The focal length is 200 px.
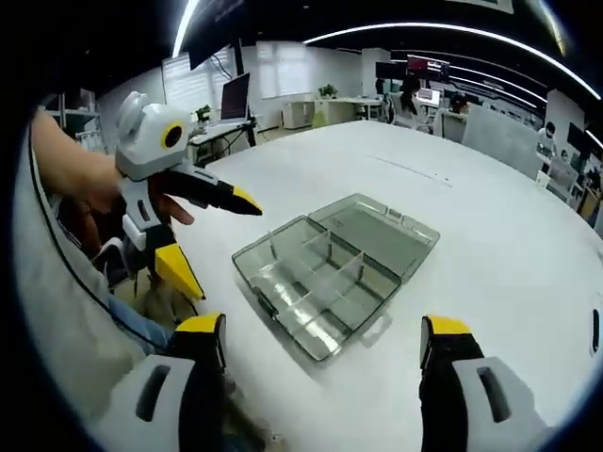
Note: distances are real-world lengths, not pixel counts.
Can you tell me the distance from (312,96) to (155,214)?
532.2 centimetres

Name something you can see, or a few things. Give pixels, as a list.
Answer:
- clear fixture box [326, 273]

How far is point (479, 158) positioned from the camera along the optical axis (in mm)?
624

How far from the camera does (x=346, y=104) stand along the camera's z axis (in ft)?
11.770

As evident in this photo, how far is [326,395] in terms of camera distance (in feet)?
0.456

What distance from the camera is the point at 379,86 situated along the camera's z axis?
350.5cm

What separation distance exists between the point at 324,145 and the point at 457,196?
19.75 inches

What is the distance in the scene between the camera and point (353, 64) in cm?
409.4

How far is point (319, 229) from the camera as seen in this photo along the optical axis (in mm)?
262

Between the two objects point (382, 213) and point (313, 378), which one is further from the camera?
point (382, 213)

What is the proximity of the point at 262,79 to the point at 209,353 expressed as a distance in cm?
497.9

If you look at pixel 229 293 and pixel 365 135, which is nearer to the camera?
pixel 229 293

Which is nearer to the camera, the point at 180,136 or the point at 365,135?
the point at 180,136

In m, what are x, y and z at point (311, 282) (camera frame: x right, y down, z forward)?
(-0.007, 0.067, 0.245)

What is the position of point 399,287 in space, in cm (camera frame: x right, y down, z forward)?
(8.1, 5.7, 17.6)

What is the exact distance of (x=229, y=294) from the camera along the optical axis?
0.237 metres

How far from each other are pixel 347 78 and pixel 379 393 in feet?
19.931

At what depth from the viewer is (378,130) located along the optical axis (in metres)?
0.899
